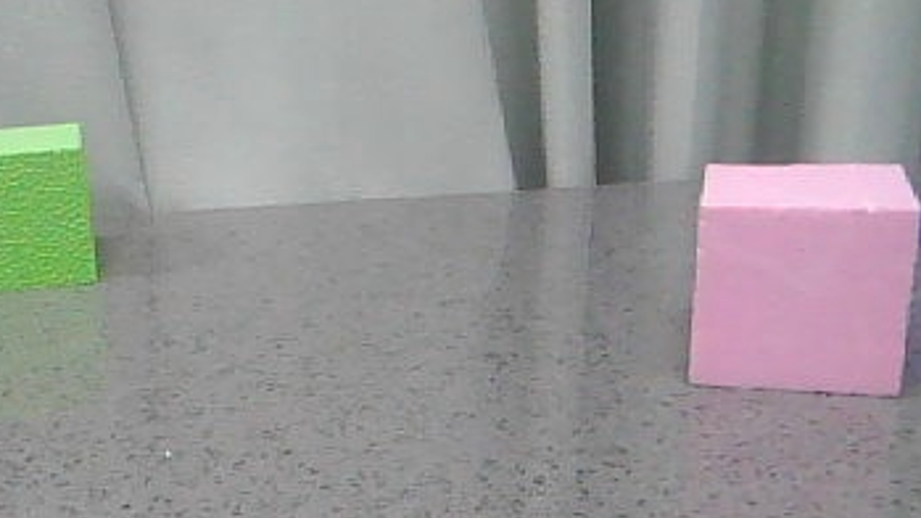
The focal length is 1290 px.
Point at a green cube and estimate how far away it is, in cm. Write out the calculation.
Position in the image: (17, 188)
Edge pixels: (8, 130), (25, 287)
Size in pixels = sqrt((25 - 8)^2 + (287 - 130)^2) = 158 px
Physical size ≈ 7.0 cm
Depth = focal length * physical size / size in pixels = 1290 * 7.0 / 158 = 57.2 cm
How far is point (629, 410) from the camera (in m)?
0.41
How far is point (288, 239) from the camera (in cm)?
62.7
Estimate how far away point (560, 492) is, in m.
0.36
